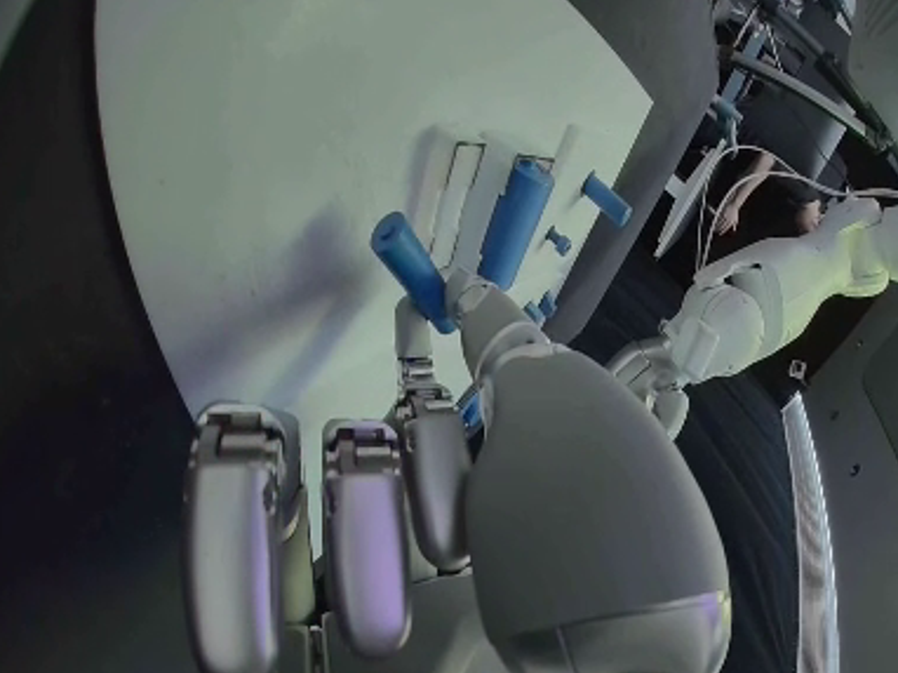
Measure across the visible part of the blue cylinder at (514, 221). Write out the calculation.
Real size ≈ 2.4 cm
Edge pixels: (492, 212), (535, 230)
Size in pixels = √((535 − 492)² + (230 − 212)²) = 47 px
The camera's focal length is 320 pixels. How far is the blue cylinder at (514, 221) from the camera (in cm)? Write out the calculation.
Depth = focal length × real size / size in pixels = 320 × 2.4 / 47 = 16.3 cm
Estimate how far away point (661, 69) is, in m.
0.228
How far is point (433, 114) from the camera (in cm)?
11.1
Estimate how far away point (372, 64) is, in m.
0.081
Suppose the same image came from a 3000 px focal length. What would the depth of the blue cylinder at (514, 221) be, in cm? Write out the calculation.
Depth = focal length × real size / size in pixels = 3000 × 2.4 / 47 = 153.2 cm
